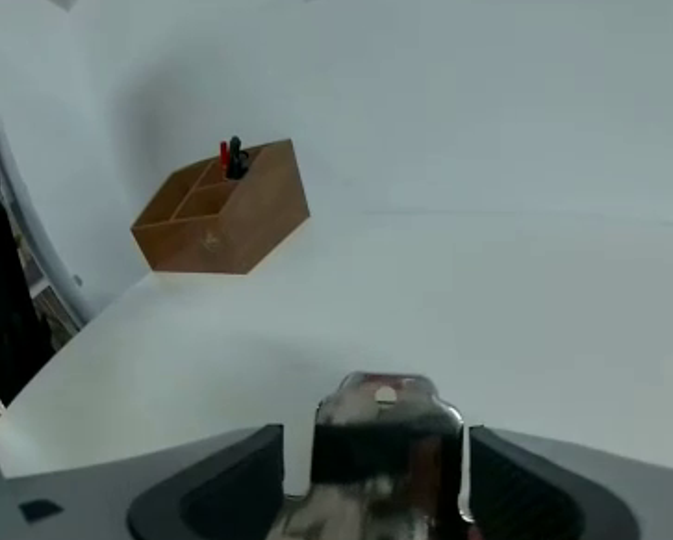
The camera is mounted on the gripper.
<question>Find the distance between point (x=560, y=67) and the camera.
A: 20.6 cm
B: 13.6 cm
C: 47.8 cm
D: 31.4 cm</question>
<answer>A</answer>
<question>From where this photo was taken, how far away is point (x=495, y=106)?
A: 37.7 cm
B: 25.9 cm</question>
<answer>B</answer>
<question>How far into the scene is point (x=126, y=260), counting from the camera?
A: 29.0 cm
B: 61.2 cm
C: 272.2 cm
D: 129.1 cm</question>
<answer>B</answer>
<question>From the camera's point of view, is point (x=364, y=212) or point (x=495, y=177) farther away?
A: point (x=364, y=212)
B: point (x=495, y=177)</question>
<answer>A</answer>
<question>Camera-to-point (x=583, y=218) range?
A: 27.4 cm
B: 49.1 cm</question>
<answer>A</answer>
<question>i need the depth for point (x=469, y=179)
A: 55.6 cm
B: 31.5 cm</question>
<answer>B</answer>
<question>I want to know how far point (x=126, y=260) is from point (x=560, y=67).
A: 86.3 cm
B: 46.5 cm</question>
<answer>A</answer>
